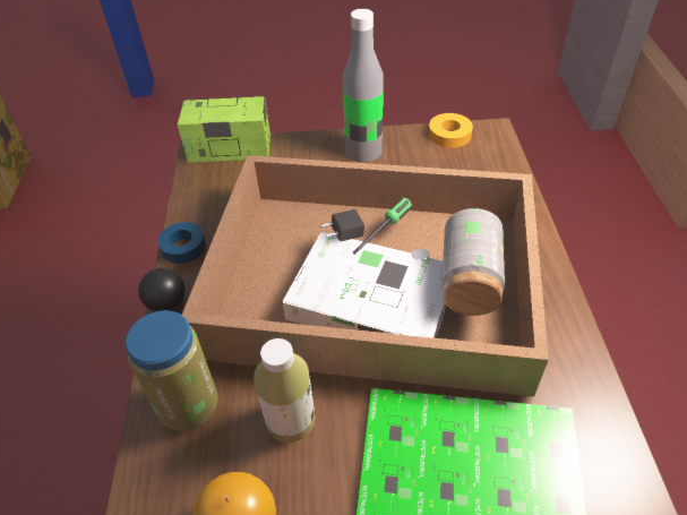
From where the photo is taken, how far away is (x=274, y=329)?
665 mm

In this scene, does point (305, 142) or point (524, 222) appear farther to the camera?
point (305, 142)

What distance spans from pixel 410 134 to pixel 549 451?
1.895ft

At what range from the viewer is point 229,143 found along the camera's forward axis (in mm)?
965

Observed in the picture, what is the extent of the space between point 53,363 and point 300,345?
4.153 ft

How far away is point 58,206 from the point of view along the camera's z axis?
2.121 meters

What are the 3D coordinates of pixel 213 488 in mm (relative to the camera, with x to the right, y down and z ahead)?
(-119, 211, 556)

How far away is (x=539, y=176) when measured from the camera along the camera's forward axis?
214.5cm

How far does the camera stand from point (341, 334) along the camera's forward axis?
25.90 inches

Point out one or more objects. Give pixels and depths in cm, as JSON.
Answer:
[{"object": "book", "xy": [469, 465], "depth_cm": 62.0}, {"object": "screwdriver", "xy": [391, 217], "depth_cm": 82.4}, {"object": "jar", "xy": [171, 369], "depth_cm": 58.4}, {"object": "charger", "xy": [345, 225], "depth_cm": 78.9}]

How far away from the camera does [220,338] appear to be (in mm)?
691

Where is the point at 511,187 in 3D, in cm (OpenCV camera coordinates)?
(23.0, -9.6, 83.3)

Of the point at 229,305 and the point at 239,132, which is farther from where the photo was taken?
the point at 239,132

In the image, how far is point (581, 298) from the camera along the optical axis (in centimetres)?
77.5

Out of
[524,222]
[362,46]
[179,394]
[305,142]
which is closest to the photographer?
[179,394]

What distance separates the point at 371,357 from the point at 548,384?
0.677 feet

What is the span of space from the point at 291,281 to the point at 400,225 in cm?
18.1

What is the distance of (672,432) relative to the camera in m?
1.478
